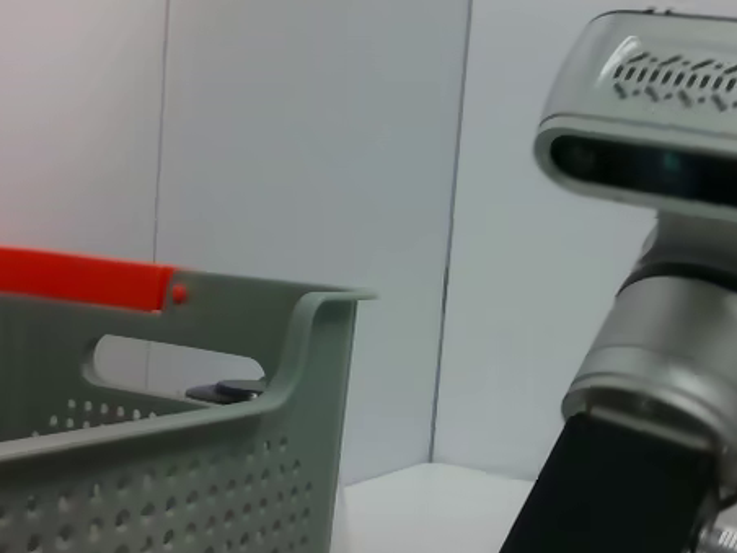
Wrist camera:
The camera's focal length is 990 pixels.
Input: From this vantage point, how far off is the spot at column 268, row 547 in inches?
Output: 14
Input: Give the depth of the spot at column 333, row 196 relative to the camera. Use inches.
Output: 31
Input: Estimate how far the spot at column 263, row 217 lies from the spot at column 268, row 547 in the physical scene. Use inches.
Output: 15
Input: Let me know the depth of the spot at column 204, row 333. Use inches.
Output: 19
